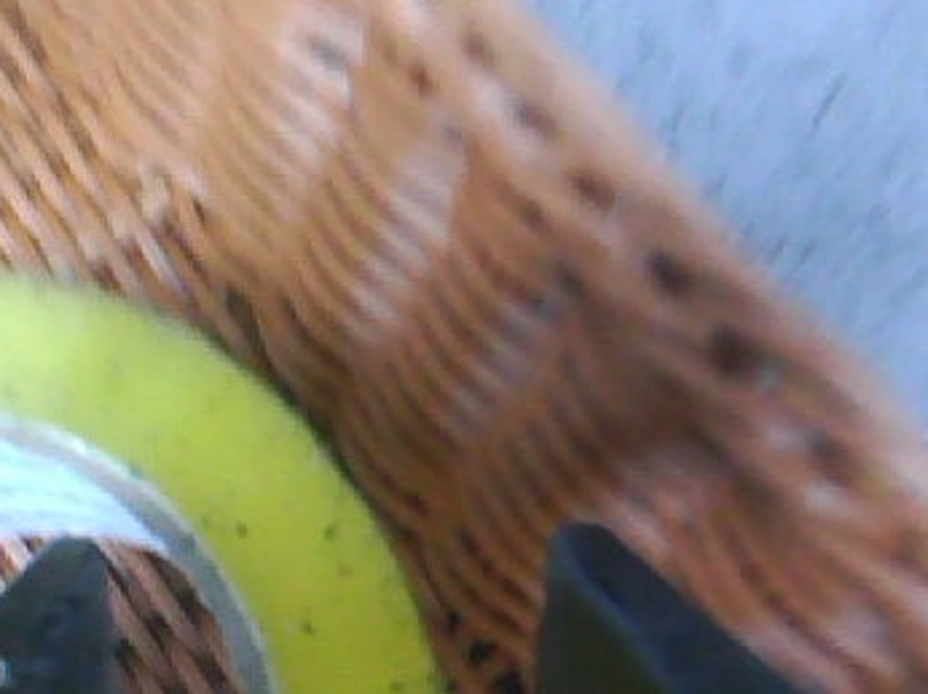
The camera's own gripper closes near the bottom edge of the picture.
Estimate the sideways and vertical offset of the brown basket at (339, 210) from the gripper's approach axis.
0.5 centimeters to the right and 2.5 centimeters up
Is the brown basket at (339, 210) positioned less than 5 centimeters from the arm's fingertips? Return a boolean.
false
